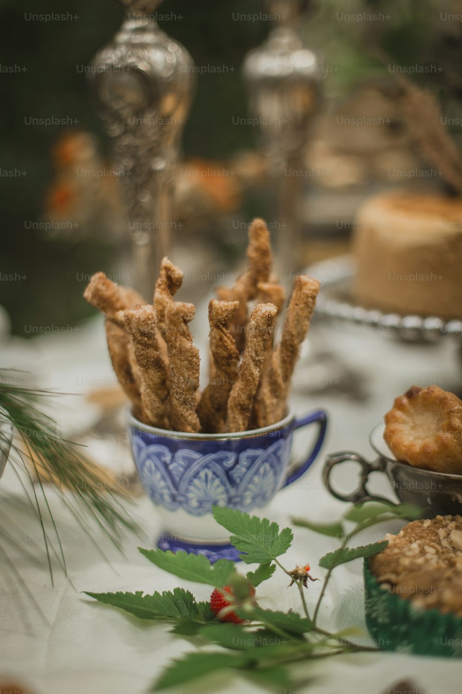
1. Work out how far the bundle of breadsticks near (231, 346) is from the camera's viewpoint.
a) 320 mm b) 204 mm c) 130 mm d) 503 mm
d
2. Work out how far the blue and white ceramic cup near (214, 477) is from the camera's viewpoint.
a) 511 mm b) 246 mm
a
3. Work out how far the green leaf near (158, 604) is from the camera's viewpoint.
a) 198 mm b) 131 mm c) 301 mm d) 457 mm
d
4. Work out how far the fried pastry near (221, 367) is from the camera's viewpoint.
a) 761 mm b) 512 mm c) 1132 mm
b
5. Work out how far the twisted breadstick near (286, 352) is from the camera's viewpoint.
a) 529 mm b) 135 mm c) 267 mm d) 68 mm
a
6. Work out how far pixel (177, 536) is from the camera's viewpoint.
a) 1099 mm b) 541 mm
b
